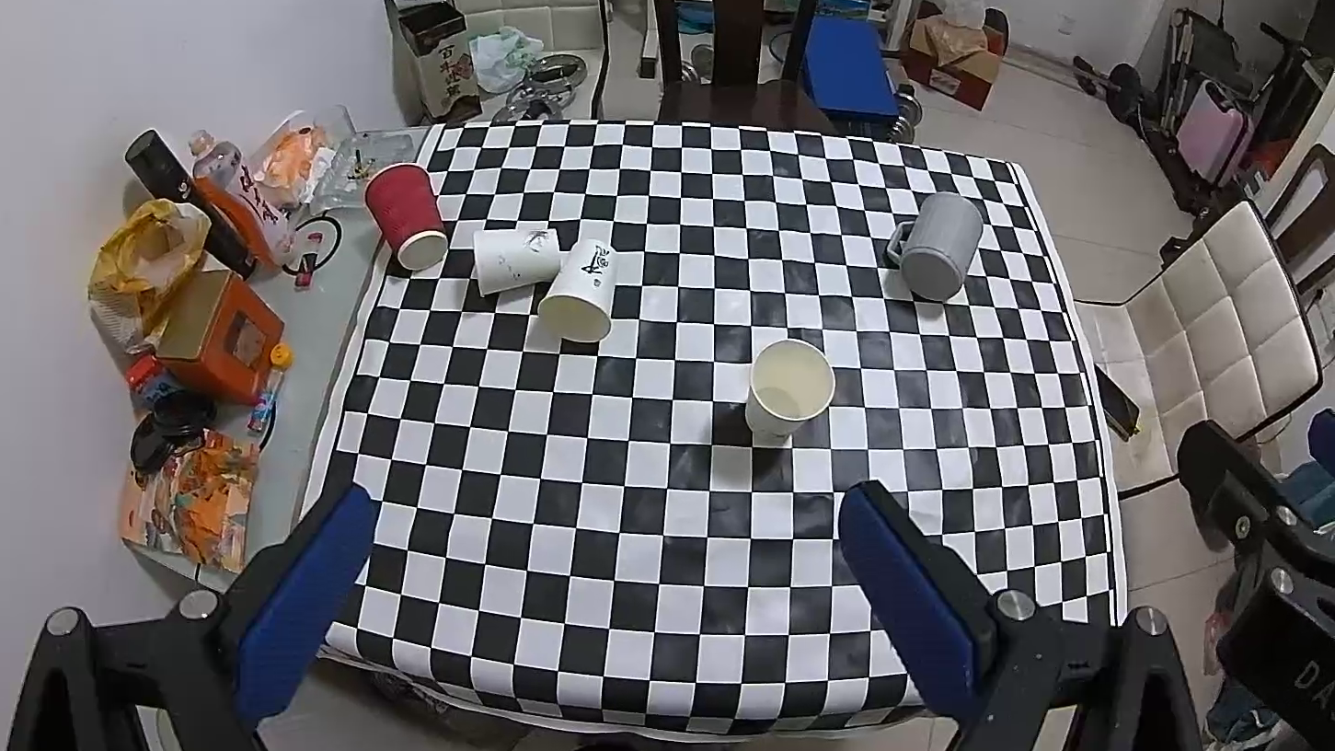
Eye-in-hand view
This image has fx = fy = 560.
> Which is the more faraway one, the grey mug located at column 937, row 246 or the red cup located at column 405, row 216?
The red cup is further.
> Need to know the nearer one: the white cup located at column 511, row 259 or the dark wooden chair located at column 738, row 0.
the white cup
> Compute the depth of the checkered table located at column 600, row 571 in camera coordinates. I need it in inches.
Somewhere near 19.0 in.
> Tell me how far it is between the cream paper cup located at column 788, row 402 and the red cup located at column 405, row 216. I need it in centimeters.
Looks like 47.9 cm.
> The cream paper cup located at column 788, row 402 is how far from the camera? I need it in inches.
Roughly 18.8 in from the viewpoint.
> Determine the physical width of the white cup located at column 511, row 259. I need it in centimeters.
It's about 6.5 cm across.
